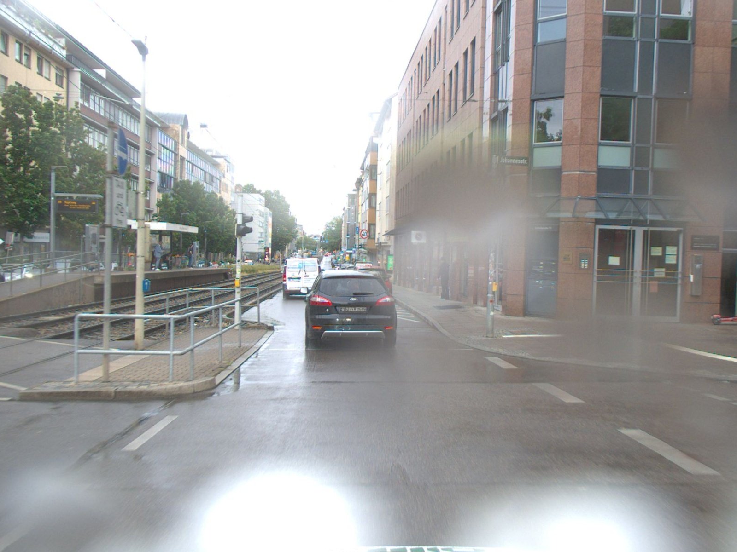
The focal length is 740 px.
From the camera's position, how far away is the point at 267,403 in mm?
8540

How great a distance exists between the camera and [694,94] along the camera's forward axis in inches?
780

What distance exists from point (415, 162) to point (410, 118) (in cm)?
473

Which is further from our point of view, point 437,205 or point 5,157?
point 5,157

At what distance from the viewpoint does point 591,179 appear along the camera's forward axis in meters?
19.8

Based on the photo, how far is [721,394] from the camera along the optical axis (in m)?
9.05

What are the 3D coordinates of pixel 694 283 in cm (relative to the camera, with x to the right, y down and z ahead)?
(883, 18, 1991)

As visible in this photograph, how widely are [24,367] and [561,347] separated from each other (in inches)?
366

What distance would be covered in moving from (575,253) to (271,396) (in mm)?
12857

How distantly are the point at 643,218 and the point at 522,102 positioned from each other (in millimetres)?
4562

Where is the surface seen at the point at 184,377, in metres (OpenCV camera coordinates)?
(-2.52, 1.33, 10.30)

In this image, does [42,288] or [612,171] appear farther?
[42,288]

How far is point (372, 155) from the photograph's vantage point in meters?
79.8

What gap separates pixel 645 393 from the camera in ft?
30.2

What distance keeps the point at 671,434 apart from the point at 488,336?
9.30 metres

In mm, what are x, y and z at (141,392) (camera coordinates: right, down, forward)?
(-2699, 1320, 8927)

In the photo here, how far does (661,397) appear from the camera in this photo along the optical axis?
29.0ft

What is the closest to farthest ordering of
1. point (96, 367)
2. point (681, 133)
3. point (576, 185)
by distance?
point (96, 367) < point (576, 185) < point (681, 133)

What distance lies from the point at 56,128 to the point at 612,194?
144ft

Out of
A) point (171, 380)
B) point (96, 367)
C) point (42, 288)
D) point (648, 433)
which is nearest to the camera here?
point (648, 433)

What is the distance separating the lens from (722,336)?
15772mm

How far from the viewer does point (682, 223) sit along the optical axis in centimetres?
2008
